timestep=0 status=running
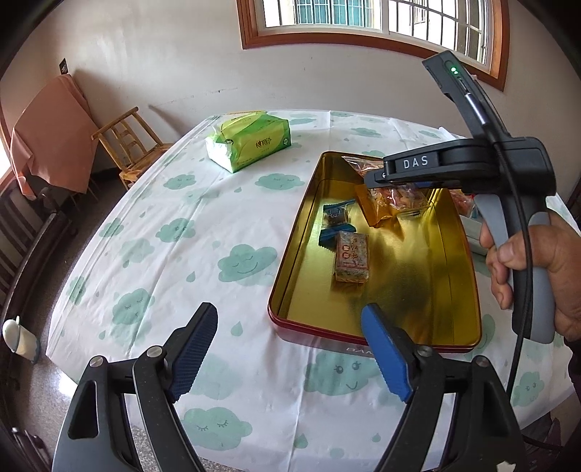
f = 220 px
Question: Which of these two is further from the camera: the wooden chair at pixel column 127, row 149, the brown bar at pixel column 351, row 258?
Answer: the wooden chair

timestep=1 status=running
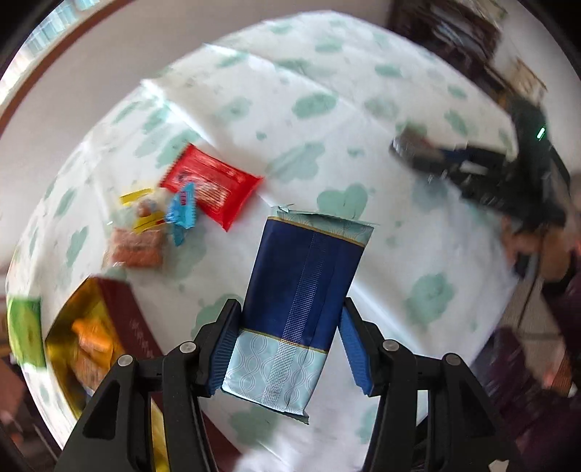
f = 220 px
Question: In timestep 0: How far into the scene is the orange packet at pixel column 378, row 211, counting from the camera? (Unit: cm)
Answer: 25.7 centimeters

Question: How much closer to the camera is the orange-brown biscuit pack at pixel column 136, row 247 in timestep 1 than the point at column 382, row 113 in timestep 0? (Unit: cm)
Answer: 81.7 centimeters

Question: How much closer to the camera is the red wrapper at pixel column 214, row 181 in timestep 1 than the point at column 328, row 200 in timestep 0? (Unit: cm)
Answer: 8.3 centimeters

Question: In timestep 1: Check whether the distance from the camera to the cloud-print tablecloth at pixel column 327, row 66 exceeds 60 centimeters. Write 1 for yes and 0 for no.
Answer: 0

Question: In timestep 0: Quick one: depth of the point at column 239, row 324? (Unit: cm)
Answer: 19.5 centimeters

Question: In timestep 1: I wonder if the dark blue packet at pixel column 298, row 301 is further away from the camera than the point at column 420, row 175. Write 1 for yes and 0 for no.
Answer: 0

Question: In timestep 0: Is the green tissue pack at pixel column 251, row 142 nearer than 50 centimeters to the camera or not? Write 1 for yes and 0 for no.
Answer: 1

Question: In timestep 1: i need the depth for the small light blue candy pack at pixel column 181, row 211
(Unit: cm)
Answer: 19.5 centimeters

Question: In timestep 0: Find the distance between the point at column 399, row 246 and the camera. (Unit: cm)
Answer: 23.8 centimeters

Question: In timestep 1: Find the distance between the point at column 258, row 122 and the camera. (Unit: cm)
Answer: 24.3 centimeters

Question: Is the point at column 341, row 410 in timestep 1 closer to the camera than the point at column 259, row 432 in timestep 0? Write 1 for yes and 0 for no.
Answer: 0

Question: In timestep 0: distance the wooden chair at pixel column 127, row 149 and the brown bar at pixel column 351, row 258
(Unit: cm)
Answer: 158.6 centimeters

